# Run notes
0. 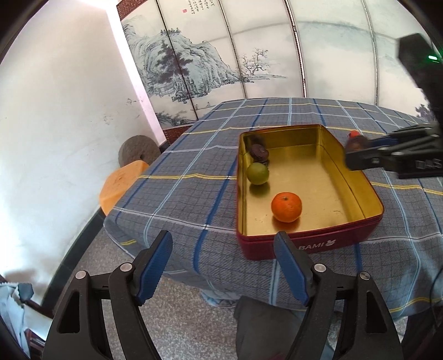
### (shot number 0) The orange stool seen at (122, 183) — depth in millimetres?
756

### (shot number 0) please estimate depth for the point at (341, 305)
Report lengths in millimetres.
118

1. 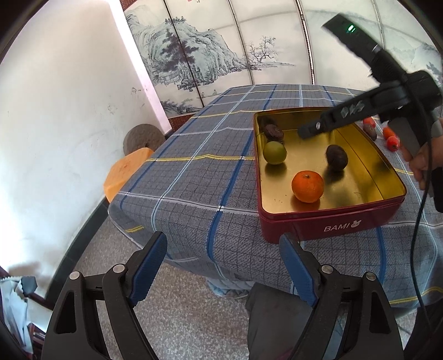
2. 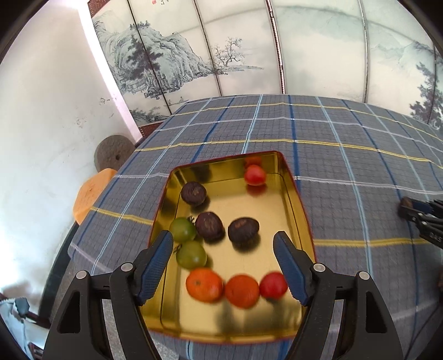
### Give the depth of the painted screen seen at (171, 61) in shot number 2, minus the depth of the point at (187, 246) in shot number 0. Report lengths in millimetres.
740

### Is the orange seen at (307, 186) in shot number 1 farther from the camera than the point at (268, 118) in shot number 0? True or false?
False.

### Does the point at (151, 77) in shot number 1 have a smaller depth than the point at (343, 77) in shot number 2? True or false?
False.

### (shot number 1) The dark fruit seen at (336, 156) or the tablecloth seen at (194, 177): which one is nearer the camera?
dark fruit

